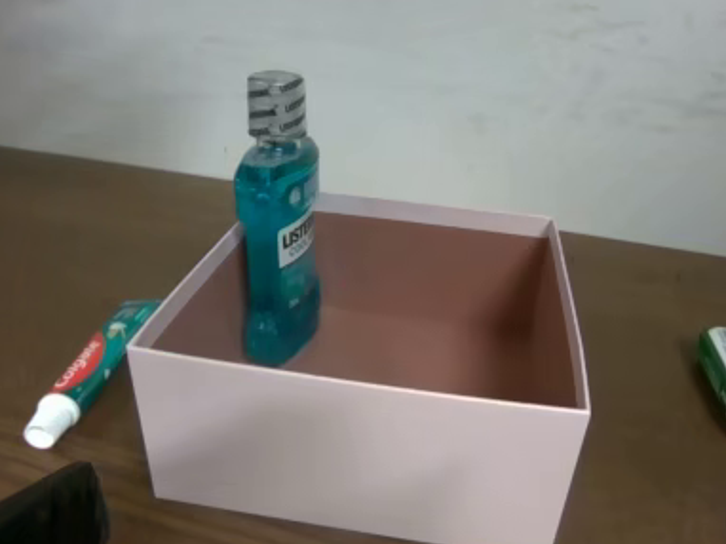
How far away does the toothpaste tube seen at (75, 392) sit from the point where this was shot? approximately 33.8 centimeters
Which way is the teal mouthwash bottle from the fingertips, left or right, and how far? 6.8 centimeters to the left
In this wrist-cam shot, is the toothpaste tube seen at (75, 392) right of the fingers? no
